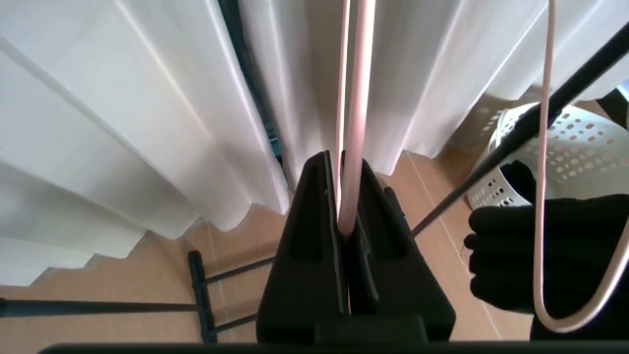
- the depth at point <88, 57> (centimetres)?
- Maybe 46.5cm.
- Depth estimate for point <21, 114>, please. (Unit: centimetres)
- 53.0cm, roughly.
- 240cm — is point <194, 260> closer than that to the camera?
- Yep.
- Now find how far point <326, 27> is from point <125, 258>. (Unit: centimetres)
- About 109.8cm, straight-line.
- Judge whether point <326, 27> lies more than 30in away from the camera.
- Nope.
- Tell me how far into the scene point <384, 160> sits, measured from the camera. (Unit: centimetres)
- Around 108.0cm.
